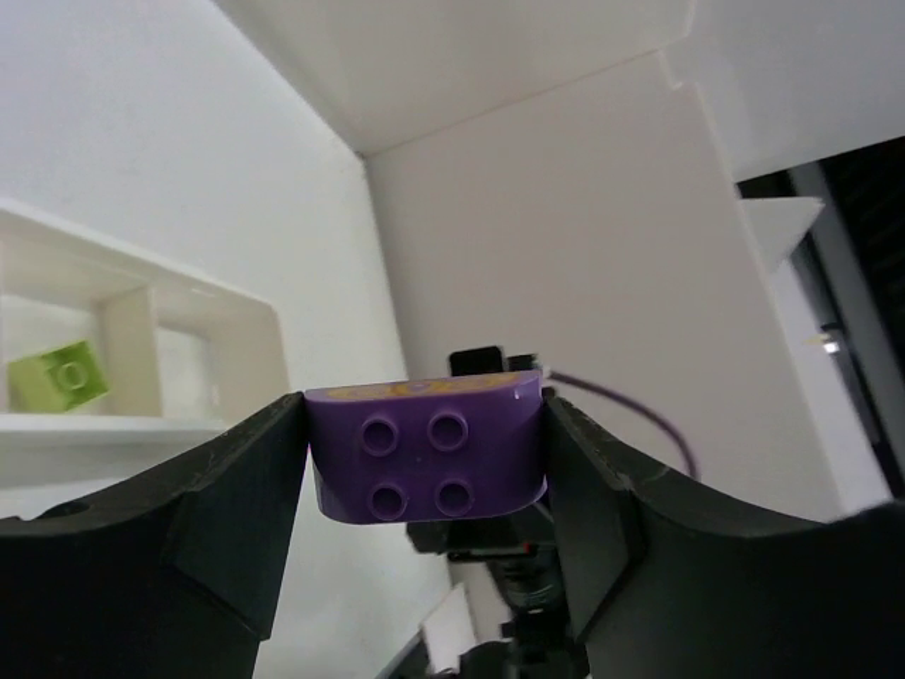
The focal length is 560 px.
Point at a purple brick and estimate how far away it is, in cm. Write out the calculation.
Position in the image: (429, 464)
Edge pixels: (314, 462), (540, 440)
Apparent span = sqrt((540 - 314)^2 + (462 - 440)^2) = 227 px
Real span: about 5.4 cm
Depth = focal length * real span / apparent span = 560 * 5.4 / 227 = 13.3 cm
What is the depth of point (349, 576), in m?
0.529
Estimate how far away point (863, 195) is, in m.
3.561
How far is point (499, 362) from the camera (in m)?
0.382
